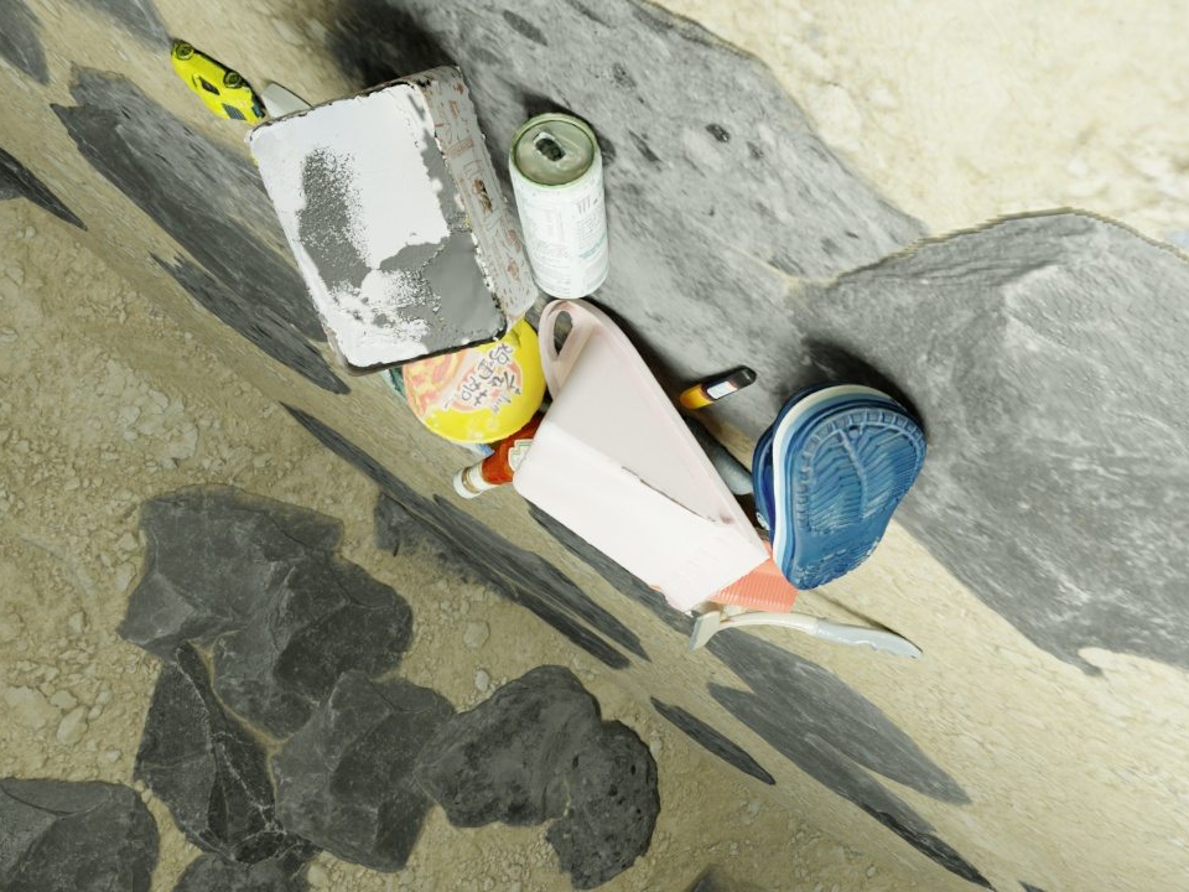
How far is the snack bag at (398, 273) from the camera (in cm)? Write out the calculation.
Endpoints: (324, 148), (433, 356)
Real size ≈ 21.0 cm
Size in pixels = sqrt((433 - 324)^2 + (356 - 148)^2) = 235 px
Focal length ≈ 1140 px
Depth = focal length * real size / size in pixels = 1140 * 21.0 / 235 = 101.9 cm
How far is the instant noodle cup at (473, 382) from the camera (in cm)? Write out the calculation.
Endpoints: (408, 405), (540, 353)
Real size ≈ 14.2 cm
Size in pixels = sqrt((540 - 408)^2 + (405 - 353)^2) = 142 px
Depth = focal length * real size / size in pixels = 1140 * 14.2 / 142 = 114.0 cm
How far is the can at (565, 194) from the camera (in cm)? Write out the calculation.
Endpoints: (551, 112), (566, 299)
Real size ≈ 12.6 cm
Size in pixels = sqrt((566 - 551)^2 + (299 - 112)^2) = 188 px
Depth = focal length * real size / size in pixels = 1140 * 12.6 / 188 = 76.4 cm
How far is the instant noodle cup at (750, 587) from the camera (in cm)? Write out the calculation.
Endpoints: (767, 541), (707, 602)
Real size ≈ 8.4 cm
Size in pixels = sqrt((767 - 707)^2 + (602 - 541)^2) = 86 px
Depth = focal length * real size / size in pixels = 1140 * 8.4 / 86 = 111.3 cm
